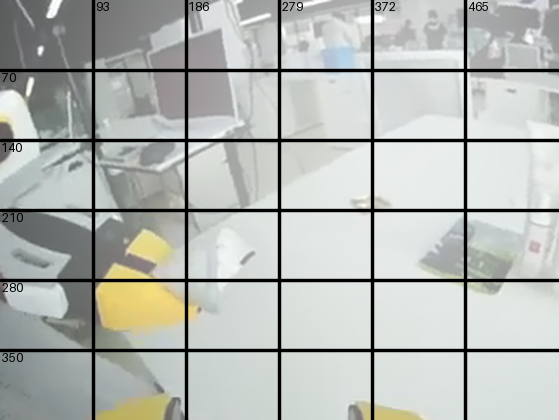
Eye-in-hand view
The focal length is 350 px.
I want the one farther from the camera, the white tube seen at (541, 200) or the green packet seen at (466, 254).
the green packet

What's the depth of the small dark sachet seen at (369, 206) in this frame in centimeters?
about 59.1 cm

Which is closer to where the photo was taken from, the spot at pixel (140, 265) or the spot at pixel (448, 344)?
the spot at pixel (140, 265)

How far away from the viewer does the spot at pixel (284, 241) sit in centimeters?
about 54.0 cm

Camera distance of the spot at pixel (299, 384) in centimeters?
about 29.6 cm

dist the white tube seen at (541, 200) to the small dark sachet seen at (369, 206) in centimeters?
about 31.6 cm

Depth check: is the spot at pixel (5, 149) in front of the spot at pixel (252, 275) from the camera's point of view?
yes

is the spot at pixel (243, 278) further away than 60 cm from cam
no

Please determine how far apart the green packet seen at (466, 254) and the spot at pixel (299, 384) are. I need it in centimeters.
about 28.1 cm

